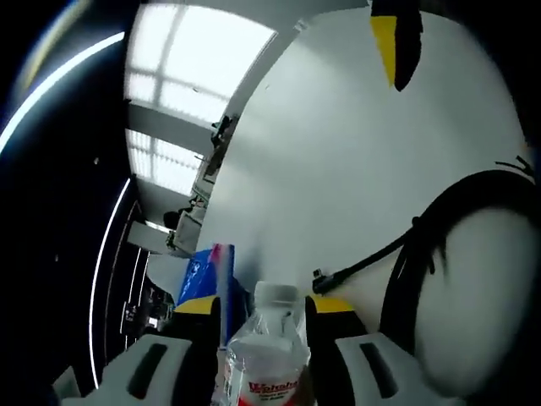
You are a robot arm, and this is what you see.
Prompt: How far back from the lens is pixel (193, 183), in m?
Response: 3.910

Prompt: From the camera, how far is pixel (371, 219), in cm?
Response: 10.7

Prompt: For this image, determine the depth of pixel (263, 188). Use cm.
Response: 30.2

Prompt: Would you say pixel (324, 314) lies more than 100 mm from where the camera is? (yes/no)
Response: no

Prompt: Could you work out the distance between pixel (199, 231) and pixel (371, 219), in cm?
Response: 144.4

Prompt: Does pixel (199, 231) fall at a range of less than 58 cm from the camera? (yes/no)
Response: no

